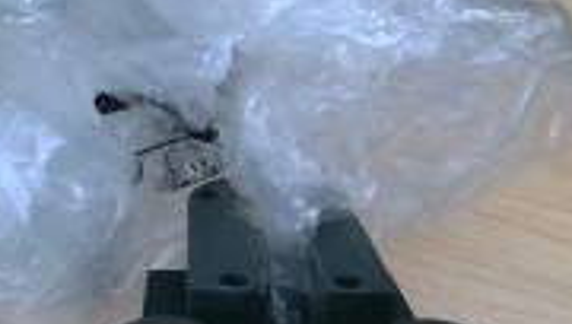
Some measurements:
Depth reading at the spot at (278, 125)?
I'd say 111 millimetres.

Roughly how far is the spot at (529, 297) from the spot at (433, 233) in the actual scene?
I get 41 millimetres.

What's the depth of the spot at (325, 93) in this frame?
Close to 115 millimetres.

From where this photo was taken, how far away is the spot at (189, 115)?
That's 114 millimetres.

